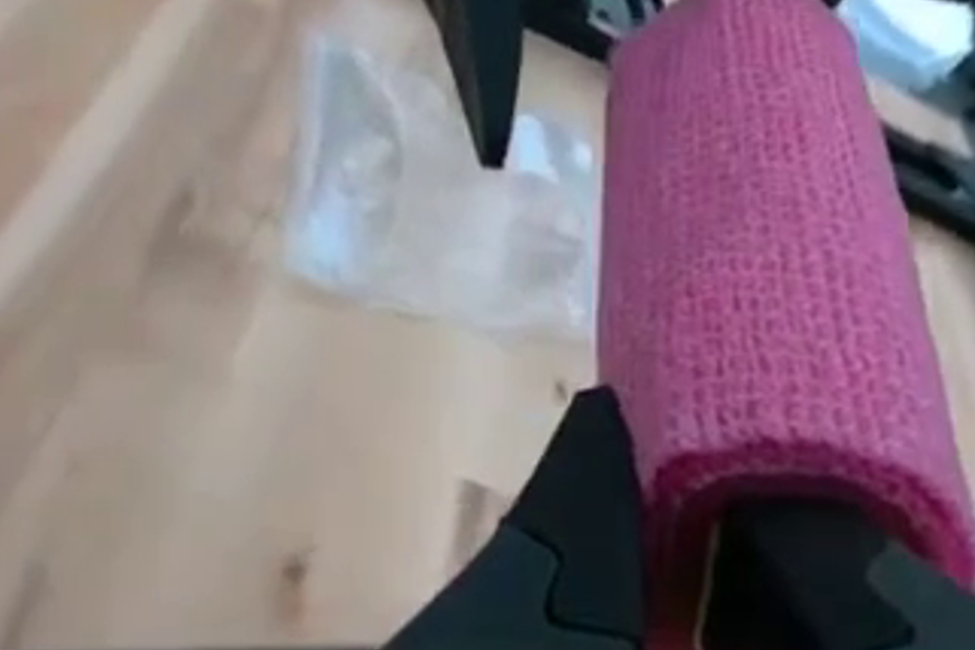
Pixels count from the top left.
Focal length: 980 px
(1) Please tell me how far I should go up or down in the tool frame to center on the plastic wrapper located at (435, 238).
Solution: 81 mm down
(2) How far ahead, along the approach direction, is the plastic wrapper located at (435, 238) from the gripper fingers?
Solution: 315 mm
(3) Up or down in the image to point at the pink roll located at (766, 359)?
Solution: Up
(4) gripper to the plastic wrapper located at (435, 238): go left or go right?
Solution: Left
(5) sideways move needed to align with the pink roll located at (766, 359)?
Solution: 8 mm to the right
